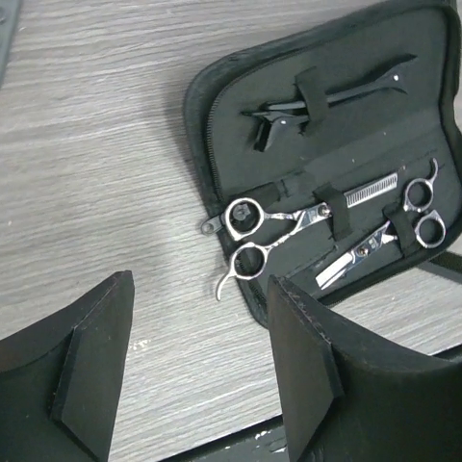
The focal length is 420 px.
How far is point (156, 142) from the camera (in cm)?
27.4
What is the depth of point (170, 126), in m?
0.277
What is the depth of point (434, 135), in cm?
33.1
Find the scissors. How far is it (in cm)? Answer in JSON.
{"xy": [380, 238], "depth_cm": 31.2}
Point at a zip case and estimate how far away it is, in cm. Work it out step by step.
Location: (329, 146)
Edge pixels: (300, 34), (384, 279)
Apparent size = sqrt((384 - 300)^2 + (279 - 34)^2) = 259 px
Physical size: about 18.3 cm
Depth = focal length * physical size / apparent size = 420 * 18.3 / 259 = 29.7 cm
